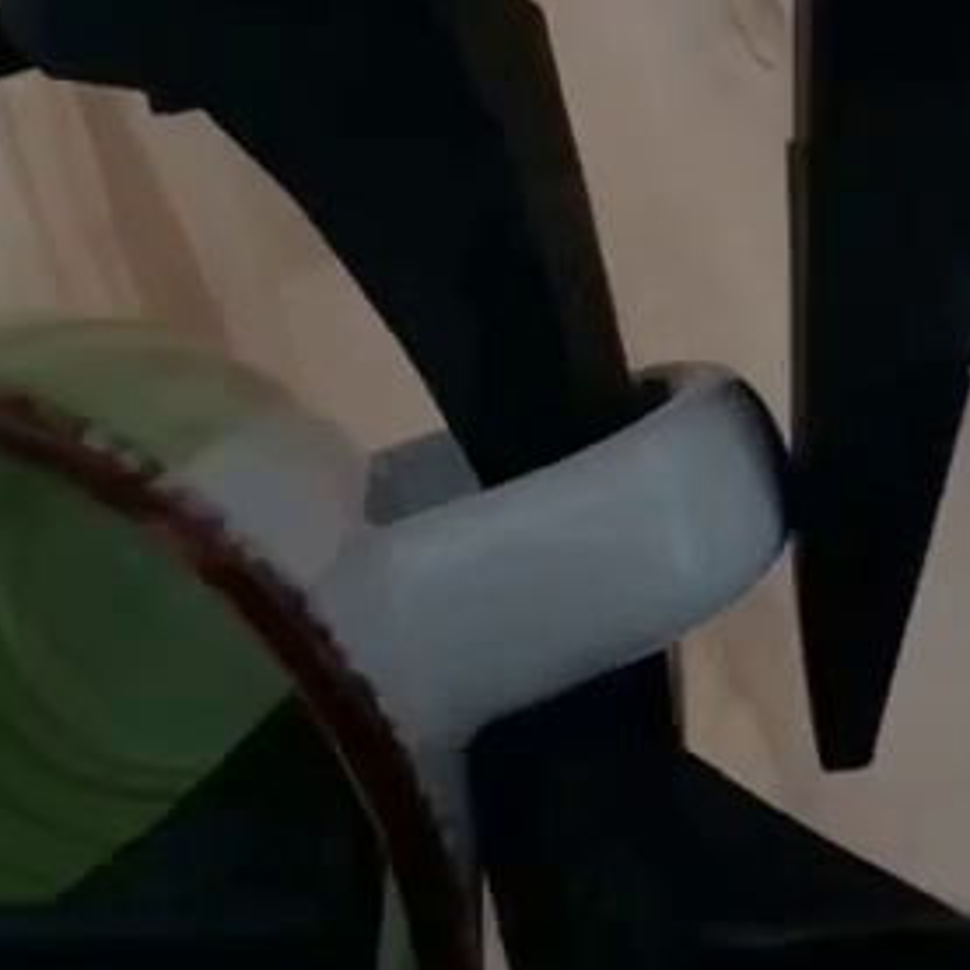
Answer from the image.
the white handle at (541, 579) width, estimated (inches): 0.6
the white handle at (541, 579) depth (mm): 86
